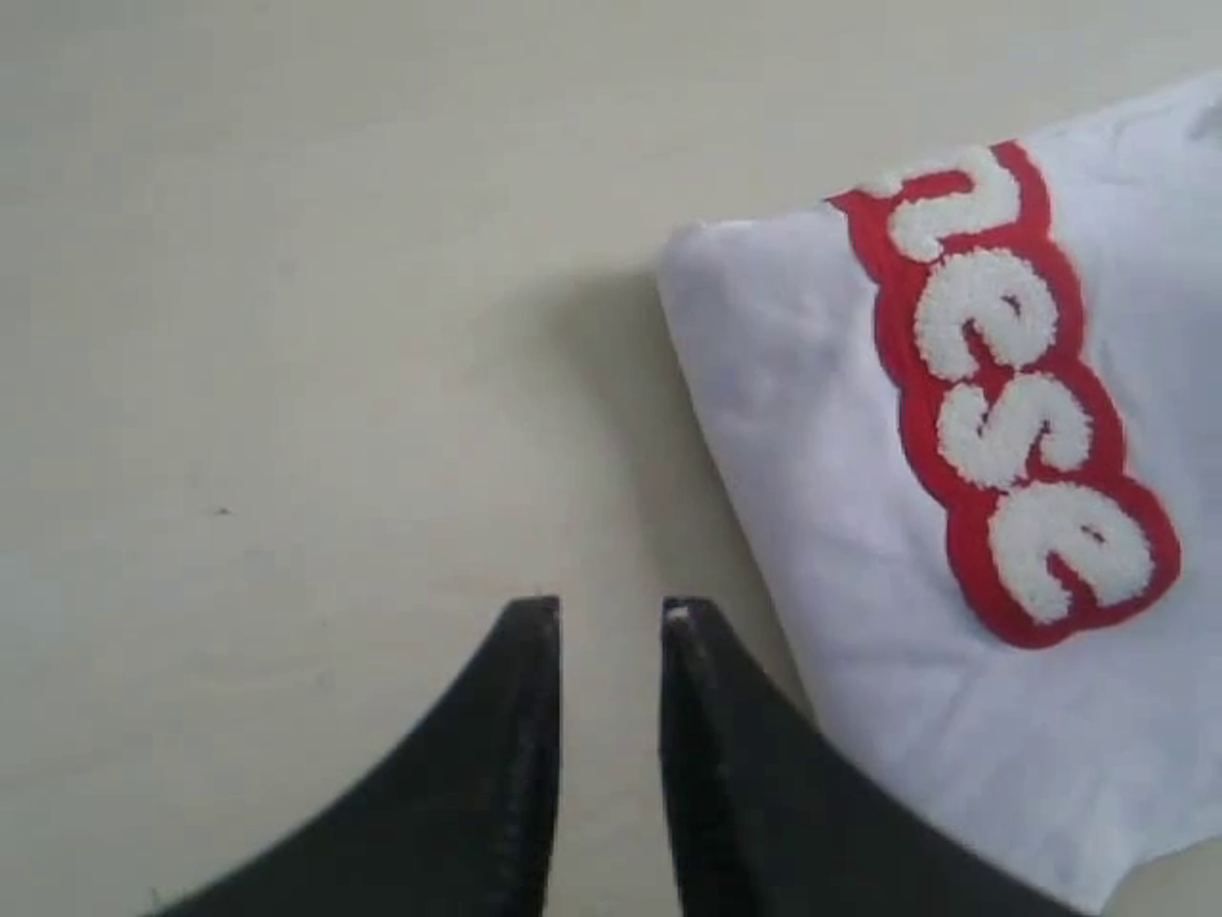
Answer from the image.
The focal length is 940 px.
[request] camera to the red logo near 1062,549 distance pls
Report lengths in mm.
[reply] About 273 millimetres.
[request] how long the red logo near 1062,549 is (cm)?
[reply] About 14.4 centimetres.
